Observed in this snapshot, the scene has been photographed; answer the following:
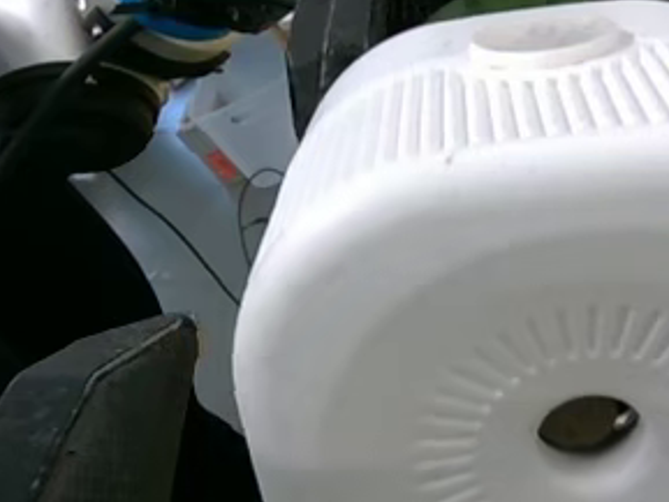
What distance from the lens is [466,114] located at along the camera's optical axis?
73 millimetres

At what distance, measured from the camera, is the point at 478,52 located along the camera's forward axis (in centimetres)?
8.1

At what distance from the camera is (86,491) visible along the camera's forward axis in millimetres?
74

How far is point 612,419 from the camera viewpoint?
0.256 feet

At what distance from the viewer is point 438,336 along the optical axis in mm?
70

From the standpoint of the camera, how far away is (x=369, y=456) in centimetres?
7.6

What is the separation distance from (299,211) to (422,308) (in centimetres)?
1.3

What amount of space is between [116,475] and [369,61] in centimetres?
4.6

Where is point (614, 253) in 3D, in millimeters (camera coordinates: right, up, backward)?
(21, 0, -64)

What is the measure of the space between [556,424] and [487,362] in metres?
0.013

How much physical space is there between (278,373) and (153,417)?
2.3cm

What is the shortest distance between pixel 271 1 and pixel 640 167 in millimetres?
238

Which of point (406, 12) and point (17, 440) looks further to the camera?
point (406, 12)

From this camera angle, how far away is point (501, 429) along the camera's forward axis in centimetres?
7.5

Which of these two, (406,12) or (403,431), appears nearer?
(403,431)

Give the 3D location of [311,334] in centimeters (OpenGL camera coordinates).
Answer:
(-0.2, -0.6, -7.0)

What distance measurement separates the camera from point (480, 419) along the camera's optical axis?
0.075 metres

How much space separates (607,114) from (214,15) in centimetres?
24.3

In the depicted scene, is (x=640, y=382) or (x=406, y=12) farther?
(x=406, y=12)

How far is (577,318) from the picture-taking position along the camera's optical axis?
69 millimetres

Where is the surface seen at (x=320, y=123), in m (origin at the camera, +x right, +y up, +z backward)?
(-0.001, 0.012, -0.087)
